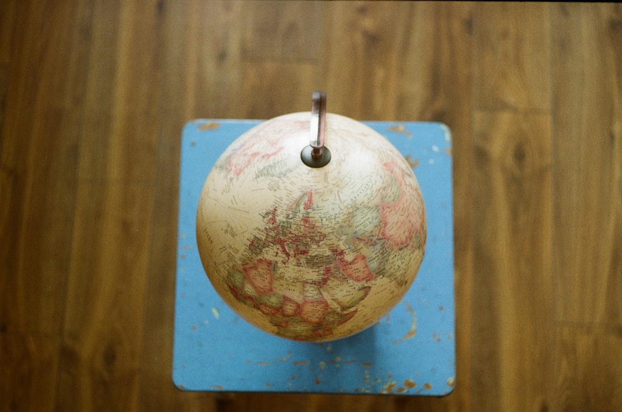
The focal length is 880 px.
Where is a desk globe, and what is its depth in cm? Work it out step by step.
Location: (310, 226)
Opposite edges: (297, 114), (325, 340)
Size in the image = sqrt((325 - 297)^2 + (340 - 114)^2) = 228 px
Actual size ≈ 24.6 cm
Depth = focal length * actual size / size in the image = 880 * 24.6 / 228 = 94.9 cm
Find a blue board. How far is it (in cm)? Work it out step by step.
Location: (332, 363)
Opposite edges: (175, 311), (451, 283)
Size in the image = sqrt((451 - 175)^2 + (311 - 283)^2) = 277 px
Actual size ≈ 38.1 cm
Depth = focal length * actual size / size in the image = 880 * 38.1 / 277 = 121.0 cm
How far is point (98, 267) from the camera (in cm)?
162.9
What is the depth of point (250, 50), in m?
1.719
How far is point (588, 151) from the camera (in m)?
1.682
